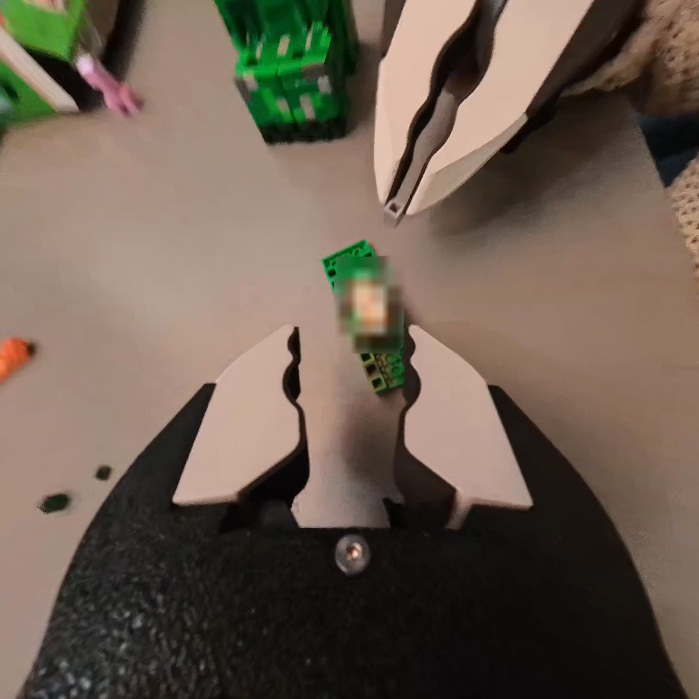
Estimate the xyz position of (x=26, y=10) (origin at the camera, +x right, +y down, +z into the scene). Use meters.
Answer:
(-0.289, -0.304, 0.262)

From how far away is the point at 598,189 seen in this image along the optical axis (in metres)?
0.175

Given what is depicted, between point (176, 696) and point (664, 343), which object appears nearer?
point (176, 696)

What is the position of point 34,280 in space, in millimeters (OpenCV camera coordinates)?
(-275, -60, 256)

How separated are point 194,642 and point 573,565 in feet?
0.203

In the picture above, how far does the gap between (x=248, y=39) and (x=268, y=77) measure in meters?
0.037

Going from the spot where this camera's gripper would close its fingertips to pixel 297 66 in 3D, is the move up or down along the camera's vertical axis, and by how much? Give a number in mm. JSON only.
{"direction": "up", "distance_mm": 169}

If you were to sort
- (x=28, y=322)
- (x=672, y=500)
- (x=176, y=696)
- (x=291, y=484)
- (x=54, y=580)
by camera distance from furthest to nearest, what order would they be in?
(x=28, y=322), (x=54, y=580), (x=672, y=500), (x=291, y=484), (x=176, y=696)

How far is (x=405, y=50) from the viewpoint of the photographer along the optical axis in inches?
4.78

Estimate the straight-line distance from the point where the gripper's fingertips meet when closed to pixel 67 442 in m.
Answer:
0.221

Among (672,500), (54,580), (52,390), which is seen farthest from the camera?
(52,390)

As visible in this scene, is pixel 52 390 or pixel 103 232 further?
pixel 103 232

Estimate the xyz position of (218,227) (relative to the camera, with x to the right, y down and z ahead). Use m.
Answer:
(-0.103, -0.095, 0.229)

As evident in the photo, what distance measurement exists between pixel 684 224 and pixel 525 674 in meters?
0.312

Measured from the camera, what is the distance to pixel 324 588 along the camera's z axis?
4.5 centimetres

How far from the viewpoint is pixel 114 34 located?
0.333 metres

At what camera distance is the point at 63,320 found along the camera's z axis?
237 mm

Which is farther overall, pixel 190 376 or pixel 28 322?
pixel 28 322

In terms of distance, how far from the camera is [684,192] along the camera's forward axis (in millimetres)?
225

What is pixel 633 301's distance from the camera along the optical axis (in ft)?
0.513

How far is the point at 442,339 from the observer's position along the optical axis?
0.566ft

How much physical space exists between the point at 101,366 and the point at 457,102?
326mm

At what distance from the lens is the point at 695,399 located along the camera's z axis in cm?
14.0

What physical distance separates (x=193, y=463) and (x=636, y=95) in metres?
0.321

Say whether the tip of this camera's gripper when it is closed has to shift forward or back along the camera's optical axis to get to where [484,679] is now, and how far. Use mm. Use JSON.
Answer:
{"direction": "back", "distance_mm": 106}

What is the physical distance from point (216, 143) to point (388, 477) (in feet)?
0.978

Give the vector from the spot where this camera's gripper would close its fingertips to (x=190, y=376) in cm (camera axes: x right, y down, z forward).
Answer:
(-10.9, 2.7, 5.6)
